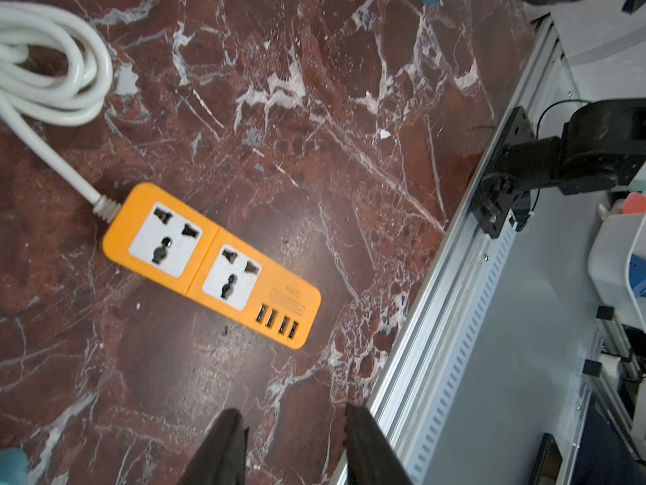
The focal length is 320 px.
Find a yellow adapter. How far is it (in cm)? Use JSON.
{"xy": [162, 239], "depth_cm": 19.9}
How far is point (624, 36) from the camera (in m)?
0.537
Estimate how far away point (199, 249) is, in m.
0.211
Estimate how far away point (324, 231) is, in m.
0.304
